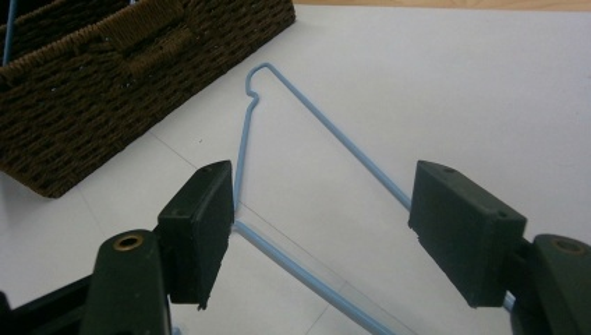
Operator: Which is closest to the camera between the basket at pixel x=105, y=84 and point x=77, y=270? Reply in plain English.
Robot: I'd say point x=77, y=270.
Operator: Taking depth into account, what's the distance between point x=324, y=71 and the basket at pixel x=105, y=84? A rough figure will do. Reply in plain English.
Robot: 22 centimetres
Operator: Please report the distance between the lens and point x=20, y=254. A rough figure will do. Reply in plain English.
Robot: Roughly 27 centimetres from the viewpoint.
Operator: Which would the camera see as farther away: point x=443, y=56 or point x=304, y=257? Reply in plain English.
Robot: The farther one is point x=443, y=56.
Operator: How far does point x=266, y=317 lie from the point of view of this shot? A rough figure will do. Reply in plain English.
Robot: Around 17 centimetres.
